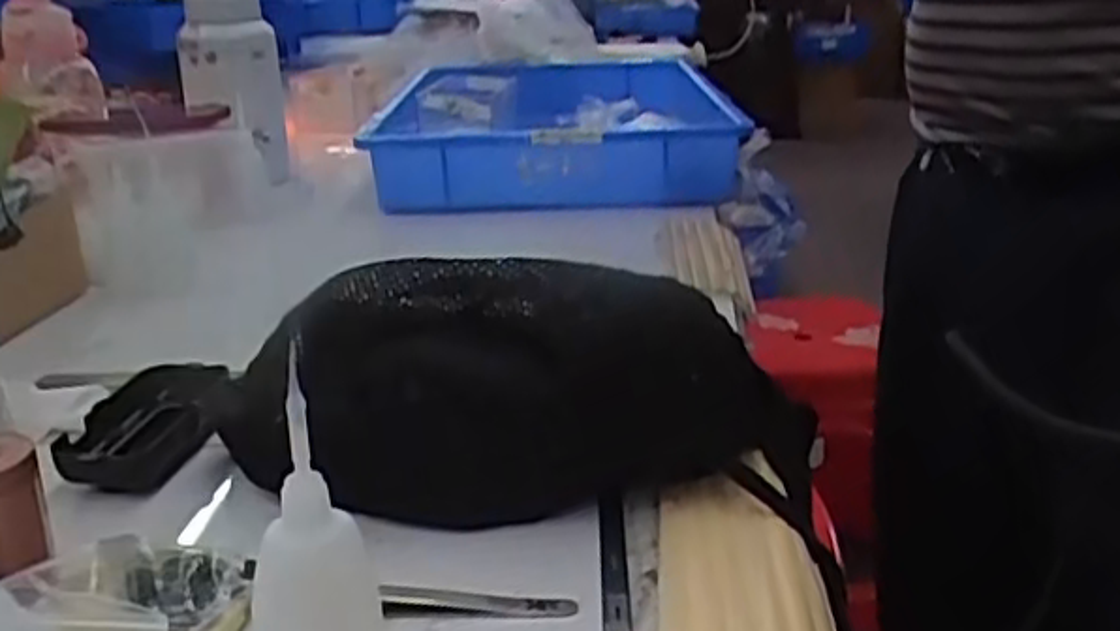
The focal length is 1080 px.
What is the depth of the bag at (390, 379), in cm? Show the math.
Edge pixels: (52, 441), (814, 441)
True span ≈ 36.6 cm
Span in pixels = 814 − 52 = 762 px
Distance = focal length × true span ÷ span in pixels = 1080 × 36.6 ÷ 762 = 51.9 cm
